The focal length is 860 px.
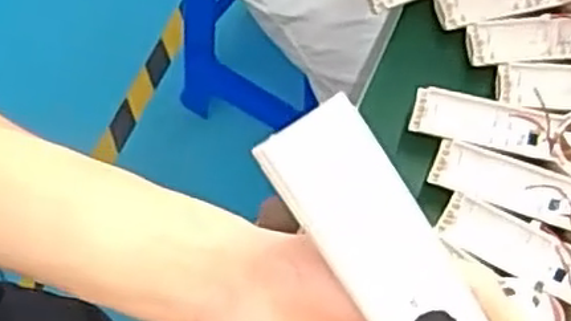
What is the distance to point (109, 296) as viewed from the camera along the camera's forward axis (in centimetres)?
35.5

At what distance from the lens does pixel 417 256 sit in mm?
331

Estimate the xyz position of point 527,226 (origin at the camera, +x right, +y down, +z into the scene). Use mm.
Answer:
(187, 50, 650)

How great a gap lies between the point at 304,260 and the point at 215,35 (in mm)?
1255

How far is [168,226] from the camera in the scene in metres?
0.36

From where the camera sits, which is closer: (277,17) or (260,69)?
(277,17)

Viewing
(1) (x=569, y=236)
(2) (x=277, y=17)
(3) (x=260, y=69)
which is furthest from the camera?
(3) (x=260, y=69)

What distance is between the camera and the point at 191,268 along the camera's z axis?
35.6 centimetres

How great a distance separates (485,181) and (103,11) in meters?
1.93

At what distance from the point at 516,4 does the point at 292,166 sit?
499mm

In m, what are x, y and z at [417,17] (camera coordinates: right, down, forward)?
(0.118, -0.125, 0.765)

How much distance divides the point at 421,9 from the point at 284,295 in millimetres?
470

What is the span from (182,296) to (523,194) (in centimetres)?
38.6

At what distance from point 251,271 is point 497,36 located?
0.46m

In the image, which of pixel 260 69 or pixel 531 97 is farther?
pixel 260 69

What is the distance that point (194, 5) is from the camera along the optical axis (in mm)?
1575

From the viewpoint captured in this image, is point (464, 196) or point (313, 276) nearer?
point (313, 276)

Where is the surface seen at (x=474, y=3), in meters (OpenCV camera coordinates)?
(0.166, -0.137, 0.753)

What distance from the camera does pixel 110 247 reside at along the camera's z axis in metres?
0.35

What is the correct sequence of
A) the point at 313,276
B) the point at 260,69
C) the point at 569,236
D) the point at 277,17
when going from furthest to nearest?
the point at 260,69, the point at 277,17, the point at 569,236, the point at 313,276

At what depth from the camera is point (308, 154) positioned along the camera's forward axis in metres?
0.32

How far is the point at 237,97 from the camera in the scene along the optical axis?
1572 millimetres

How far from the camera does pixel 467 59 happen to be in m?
0.74
